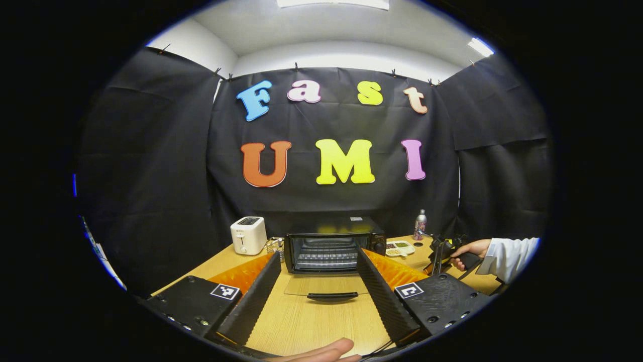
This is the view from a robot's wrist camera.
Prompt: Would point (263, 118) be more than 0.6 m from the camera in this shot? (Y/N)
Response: Y

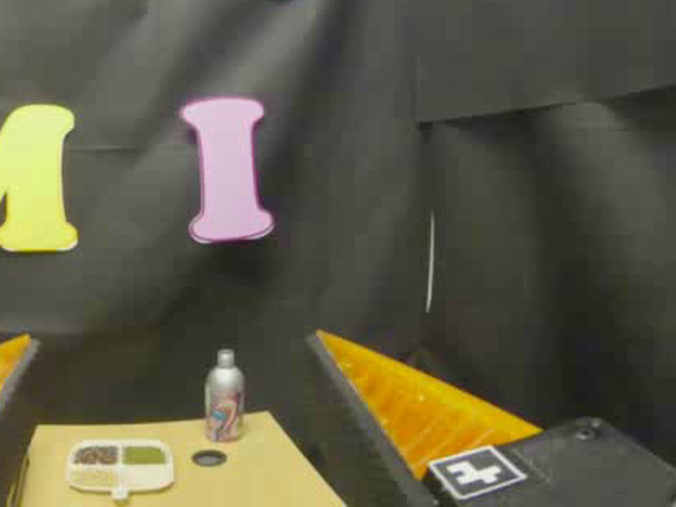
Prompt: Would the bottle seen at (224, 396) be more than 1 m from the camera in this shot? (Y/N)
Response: N

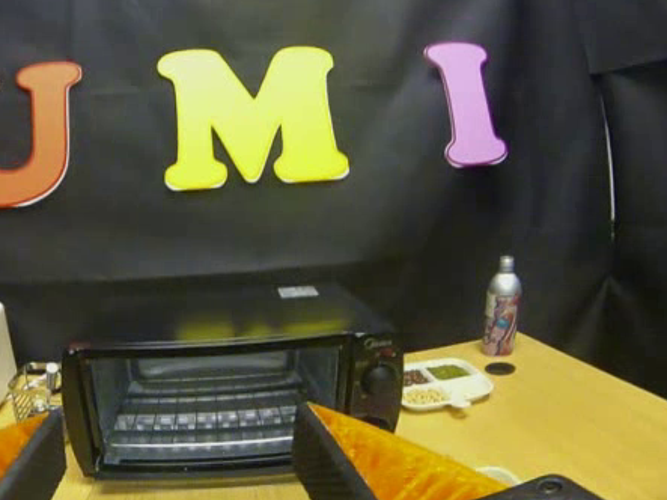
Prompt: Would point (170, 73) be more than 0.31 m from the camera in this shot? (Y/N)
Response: Y

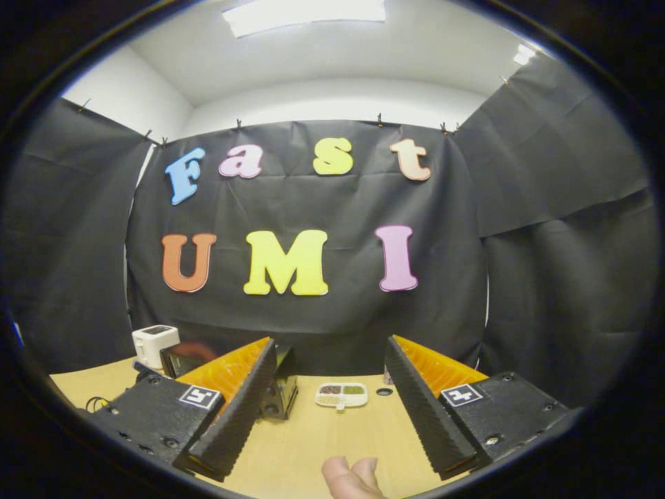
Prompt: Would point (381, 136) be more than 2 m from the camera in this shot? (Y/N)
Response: N

